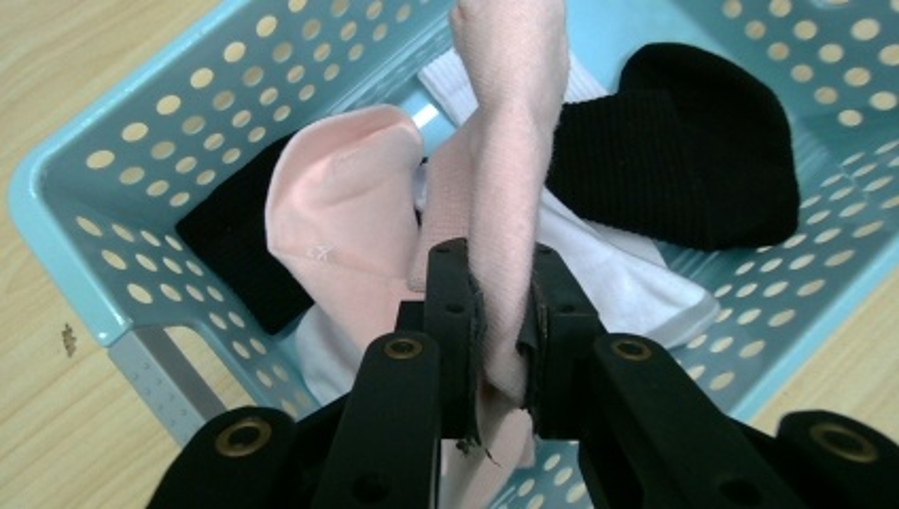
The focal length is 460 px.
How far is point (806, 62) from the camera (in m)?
0.211
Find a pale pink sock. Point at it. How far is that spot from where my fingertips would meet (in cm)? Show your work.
Where the fingertips would meet: at (488, 285), depth ≈ 11.4 cm
Pale pink sock: at (342, 227), depth ≈ 18.2 cm
Forward = object depth - fingertip depth = 18.2 - 11.4 = 6.8 cm
Right of the fingertips ≈ -5.2 cm
Down from the fingertips ≈ -1.8 cm
Total distance = √(forward² + right² + down²) = √(6.8² + (-5.2)² + (-1.8)²) = 8.7 cm
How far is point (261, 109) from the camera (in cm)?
20.0
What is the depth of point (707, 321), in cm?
18.2
